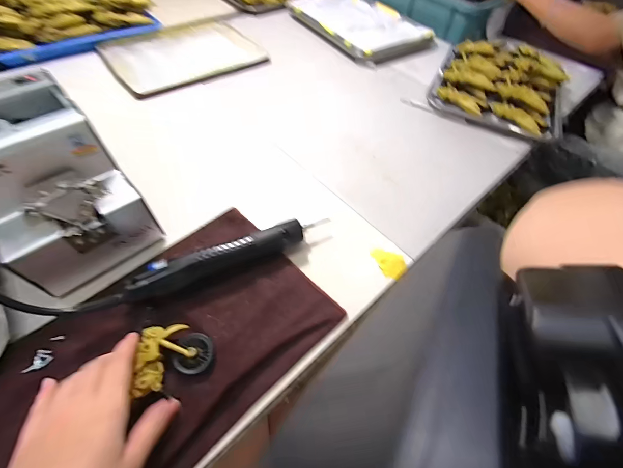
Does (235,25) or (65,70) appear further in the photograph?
(235,25)

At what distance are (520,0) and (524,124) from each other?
41.6 cm

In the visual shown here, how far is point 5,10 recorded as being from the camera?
595mm

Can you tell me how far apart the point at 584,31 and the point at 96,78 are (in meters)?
1.047

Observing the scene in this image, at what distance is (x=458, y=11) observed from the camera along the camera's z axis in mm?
686

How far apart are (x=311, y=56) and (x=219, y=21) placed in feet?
0.944

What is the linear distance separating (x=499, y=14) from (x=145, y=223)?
0.962 m

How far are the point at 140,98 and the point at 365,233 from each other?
1.621 ft

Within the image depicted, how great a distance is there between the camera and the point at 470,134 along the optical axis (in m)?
0.540

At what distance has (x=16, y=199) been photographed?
296 mm

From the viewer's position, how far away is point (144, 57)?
2.066ft

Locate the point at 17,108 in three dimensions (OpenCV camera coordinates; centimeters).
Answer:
(-30.3, -13.0, 30.9)

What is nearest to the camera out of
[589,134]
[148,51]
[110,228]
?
[110,228]

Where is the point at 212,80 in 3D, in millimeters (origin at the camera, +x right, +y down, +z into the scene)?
(-204, -319, 604)

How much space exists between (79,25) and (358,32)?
2.024ft

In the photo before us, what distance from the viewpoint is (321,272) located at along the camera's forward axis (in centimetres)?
36.8

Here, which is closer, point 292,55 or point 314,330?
point 314,330

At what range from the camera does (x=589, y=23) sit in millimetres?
615

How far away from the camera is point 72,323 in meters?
0.308

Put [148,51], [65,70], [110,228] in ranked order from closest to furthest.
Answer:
[110,228] → [65,70] → [148,51]

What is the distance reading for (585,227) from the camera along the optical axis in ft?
0.445

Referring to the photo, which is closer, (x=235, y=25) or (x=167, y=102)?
(x=167, y=102)

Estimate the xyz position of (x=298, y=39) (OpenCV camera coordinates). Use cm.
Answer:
(-3.0, -46.8, 69.1)
